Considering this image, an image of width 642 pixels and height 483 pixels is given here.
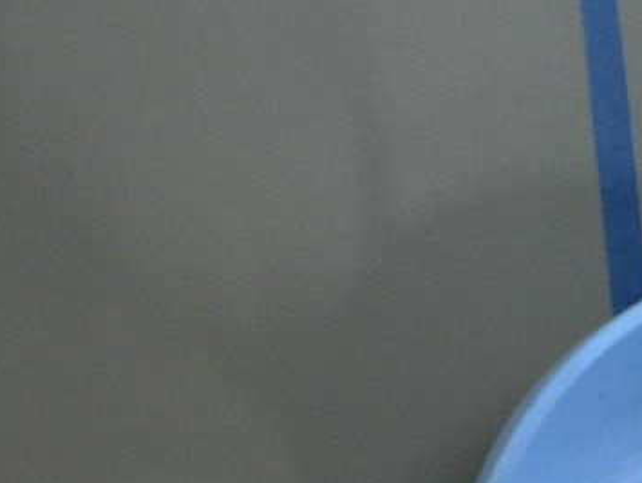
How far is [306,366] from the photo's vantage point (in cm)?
21.1

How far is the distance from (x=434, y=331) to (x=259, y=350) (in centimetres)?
4.4

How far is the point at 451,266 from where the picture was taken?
21.2cm

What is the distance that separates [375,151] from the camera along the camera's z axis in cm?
21.1

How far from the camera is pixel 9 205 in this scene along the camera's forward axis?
8.28 inches

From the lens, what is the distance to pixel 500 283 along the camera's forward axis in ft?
0.696

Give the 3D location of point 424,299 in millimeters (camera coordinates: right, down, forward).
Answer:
(26, 15, 212)

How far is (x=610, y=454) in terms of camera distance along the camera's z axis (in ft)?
0.649

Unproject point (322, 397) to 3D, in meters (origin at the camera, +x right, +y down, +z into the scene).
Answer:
(0.001, 0.038, 0.212)

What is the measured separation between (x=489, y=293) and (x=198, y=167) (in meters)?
0.080

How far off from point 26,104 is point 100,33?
25 mm

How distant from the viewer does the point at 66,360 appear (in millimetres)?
210

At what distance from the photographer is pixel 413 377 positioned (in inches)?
8.35

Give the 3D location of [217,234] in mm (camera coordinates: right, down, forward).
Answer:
(-25, -2, 210)

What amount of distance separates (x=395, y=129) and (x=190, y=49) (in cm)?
5.5

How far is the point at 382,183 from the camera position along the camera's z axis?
211 mm

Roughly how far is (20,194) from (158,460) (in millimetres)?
72

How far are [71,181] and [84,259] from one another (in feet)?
0.063
